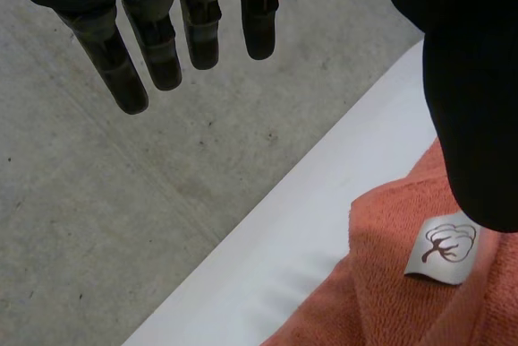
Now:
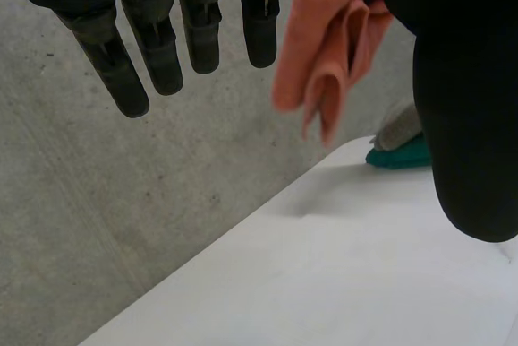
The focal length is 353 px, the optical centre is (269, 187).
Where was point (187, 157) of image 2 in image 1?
[233, 98]
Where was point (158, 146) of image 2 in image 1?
[201, 92]
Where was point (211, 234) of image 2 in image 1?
[276, 174]
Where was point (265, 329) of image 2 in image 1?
[336, 234]
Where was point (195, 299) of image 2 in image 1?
[264, 232]
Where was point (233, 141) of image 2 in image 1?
[279, 71]
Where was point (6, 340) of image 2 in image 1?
[103, 298]
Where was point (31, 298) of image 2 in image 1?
[115, 259]
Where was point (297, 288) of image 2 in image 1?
[368, 187]
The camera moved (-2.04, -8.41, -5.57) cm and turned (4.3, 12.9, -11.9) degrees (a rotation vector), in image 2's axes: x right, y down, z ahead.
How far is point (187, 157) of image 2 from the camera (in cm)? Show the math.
In image 1: (233, 98)
Lens distortion: small
Corrected for the turn = (233, 98) rotated by (-4.3, -12.9, 11.9) degrees = (169, 108)
Parallax in y = 108 - 157 = -49 px
Pixels from centre = 108 - 187 = -79 px
Depth = (focal length · move down - pixels from centre · move ahead) / parallax = (353 · (-8.41) - (-79) · (-5.57)) / (-49) = (-2968.73 - 440.03) / (-49) = -3408.76 / (-49) = 69.6 cm
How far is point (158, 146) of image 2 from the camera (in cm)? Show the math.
In image 1: (201, 92)
Lens distortion: small
Corrected for the turn = (201, 92) rotated by (-4.3, -12.9, 11.9) degrees = (136, 94)
Parallax in y = 94 - 146 = -52 px
Pixels from centre = 94 - 187 = -93 px
Depth = (focal length · move down - pixels from centre · move ahead) / parallax = (353 · (-8.41) - (-93) · (-5.57)) / (-52) = (-2968.73 - 518.01) / (-52) = -3486.74 / (-52) = 67.1 cm
